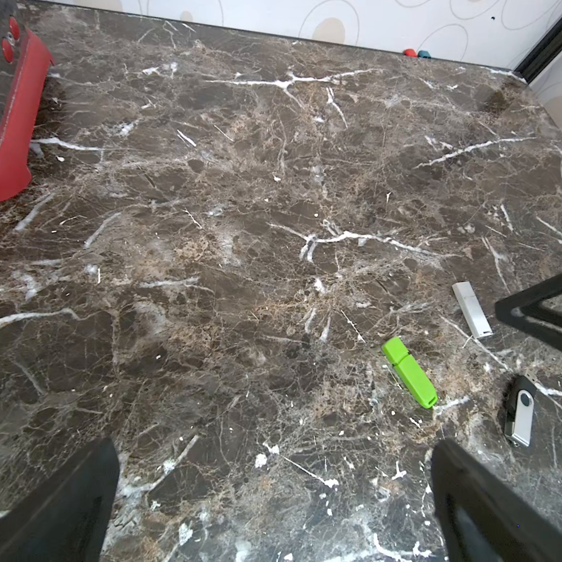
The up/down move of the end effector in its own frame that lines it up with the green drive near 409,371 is 11.0 centimeters down.
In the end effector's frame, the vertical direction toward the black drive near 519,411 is down.
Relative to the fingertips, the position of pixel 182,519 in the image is lower.
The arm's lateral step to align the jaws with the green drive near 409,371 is 12.3 centimeters to the right.
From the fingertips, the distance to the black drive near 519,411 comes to 30.8 centimeters.
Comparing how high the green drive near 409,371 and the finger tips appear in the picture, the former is higher.
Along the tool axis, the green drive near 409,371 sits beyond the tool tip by 15.4 centimeters.
